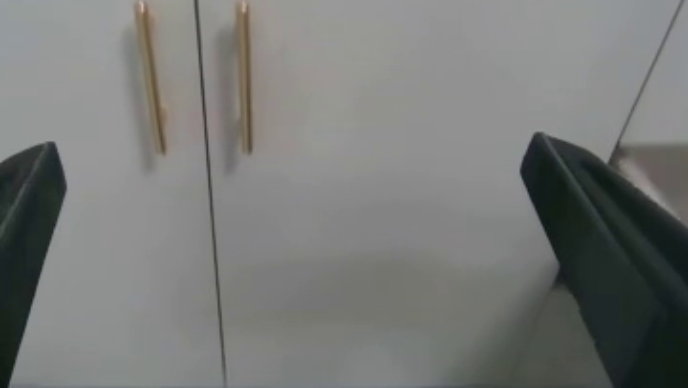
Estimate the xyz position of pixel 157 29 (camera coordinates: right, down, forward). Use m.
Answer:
(-0.159, -0.141, 0.509)

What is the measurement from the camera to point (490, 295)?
0.824 m

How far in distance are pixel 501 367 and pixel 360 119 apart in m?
0.522

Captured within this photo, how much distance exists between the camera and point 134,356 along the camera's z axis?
33.00 inches

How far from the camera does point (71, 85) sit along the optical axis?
531 millimetres

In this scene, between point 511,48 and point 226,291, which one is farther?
point 226,291

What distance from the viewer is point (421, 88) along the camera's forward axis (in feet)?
1.936

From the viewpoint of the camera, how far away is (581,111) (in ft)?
2.081

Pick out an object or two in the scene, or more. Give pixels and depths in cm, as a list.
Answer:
- cabinet doors [222,163]: 62.1 cm

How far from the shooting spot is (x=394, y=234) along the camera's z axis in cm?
72.3

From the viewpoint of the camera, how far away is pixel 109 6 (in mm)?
487

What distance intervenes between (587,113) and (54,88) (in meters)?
0.510

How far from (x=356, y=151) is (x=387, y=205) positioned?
0.086 metres

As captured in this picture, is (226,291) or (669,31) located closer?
(669,31)

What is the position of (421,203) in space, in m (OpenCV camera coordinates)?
(0.082, 0.010, 0.693)

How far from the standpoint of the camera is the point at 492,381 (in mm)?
978

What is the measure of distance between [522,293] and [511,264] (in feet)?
0.210
